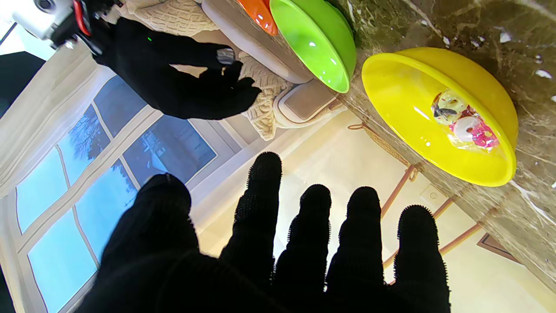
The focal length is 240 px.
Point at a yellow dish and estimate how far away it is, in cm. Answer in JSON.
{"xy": [404, 108], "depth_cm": 24.8}
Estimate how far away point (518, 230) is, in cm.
33.9
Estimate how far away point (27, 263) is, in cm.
68.7
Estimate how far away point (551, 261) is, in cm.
32.2
